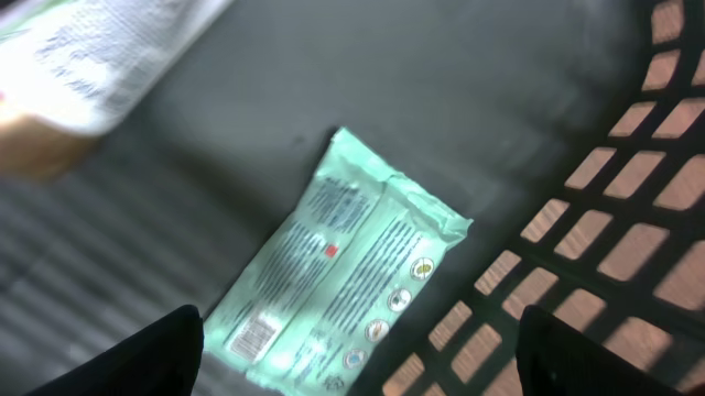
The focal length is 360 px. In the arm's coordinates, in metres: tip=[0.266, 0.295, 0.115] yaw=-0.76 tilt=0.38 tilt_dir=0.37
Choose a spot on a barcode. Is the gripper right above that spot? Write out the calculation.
Barcode: pixel (253, 340)
Spot straight below the gripper: (324, 247)
Gap right in the picture ≈ -0.035 m
Gap up in the picture ≈ -0.049 m
Picture right, in the arm's axes = (cos(yaw), sin(yaw)) = (cos(-0.76), sin(-0.76)) = (0.725, -0.689)
Picture up, in the arm's axes = (-sin(yaw), cos(yaw)) = (0.689, 0.725)
Move = gap right · picture right + gap up · picture up = -0.035 · (0.725, -0.689) + (-0.049) · (0.689, 0.725) = (-0.059, -0.011) m
Target = tip + move = (0.266, 0.295) + (-0.059, -0.011) = (0.207, 0.284) m
Length of the move = √((-0.059)² + (-0.011)²) = 0.060 m
Lined up (within 0.02 m)? 0.060 ≥ 0.02, so no
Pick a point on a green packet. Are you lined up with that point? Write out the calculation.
Green packet: pixel (328, 284)
Spot straight below the gripper: (324, 247)
Gap right in the picture ≈ 0.003 m
Gap up in the picture ≈ -0.019 m
Picture right, in the arm's axes = (cos(yaw), sin(yaw)) = (cos(-0.76), sin(-0.76)) = (0.725, -0.689)
Picture up, in the arm's axes = (-sin(yaw), cos(yaw)) = (0.689, 0.725)
Move = gap right · picture right + gap up · picture up = 0.003 · (0.725, -0.689) + (-0.019) · (0.689, 0.725) = (-0.011, -0.016) m
Target = tip + move = (0.266, 0.295) + (-0.011, -0.016) = (0.255, 0.279) m
Length of the move = √((-0.011)² + (-0.016)²) = 0.019 m
Lined up (within 0.02 m)? 0.019 < 0.02, so yes
